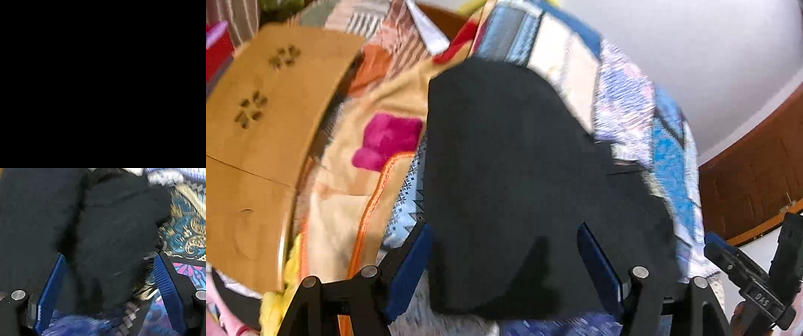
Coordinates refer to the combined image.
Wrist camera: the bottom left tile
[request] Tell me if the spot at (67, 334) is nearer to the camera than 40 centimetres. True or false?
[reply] true
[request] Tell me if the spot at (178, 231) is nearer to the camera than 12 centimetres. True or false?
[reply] false
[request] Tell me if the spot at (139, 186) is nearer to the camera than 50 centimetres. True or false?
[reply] true
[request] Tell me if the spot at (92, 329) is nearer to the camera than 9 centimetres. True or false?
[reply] false
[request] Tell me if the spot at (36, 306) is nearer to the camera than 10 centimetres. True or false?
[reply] true
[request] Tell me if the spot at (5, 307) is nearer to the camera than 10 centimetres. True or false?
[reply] true
